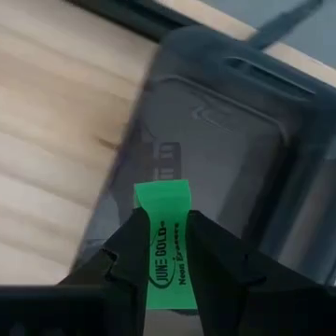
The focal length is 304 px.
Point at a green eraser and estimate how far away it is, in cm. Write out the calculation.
Position in the image: (165, 244)
Opposite edges: (162, 181), (168, 309)
Span in pixels = √((168 − 162)² + (309 − 181)²) = 128 px
Real span ≈ 4.4 cm
Distance = focal length × real span / span in pixels = 304 × 4.4 / 128 = 10.5 cm
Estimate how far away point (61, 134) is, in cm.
22.9
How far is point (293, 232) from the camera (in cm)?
22.0
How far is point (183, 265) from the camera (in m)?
0.102
